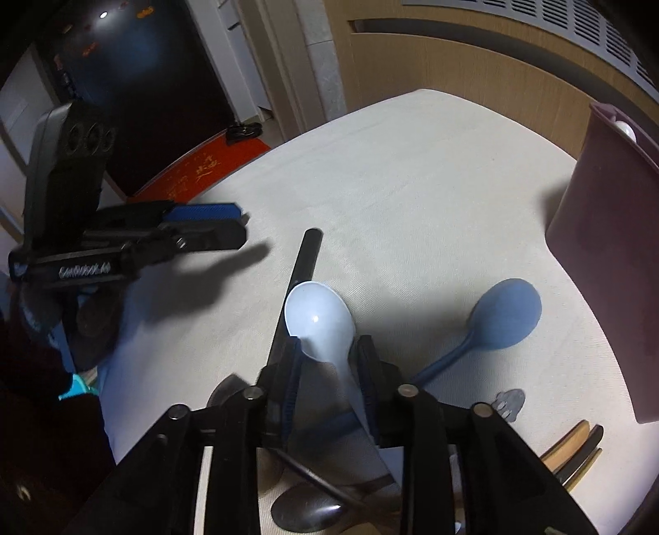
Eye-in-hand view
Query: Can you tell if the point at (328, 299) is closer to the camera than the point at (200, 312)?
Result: yes
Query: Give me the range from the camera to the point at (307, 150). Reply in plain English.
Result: 23.4 cm from the camera.
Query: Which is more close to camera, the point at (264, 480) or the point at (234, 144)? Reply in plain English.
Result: the point at (264, 480)
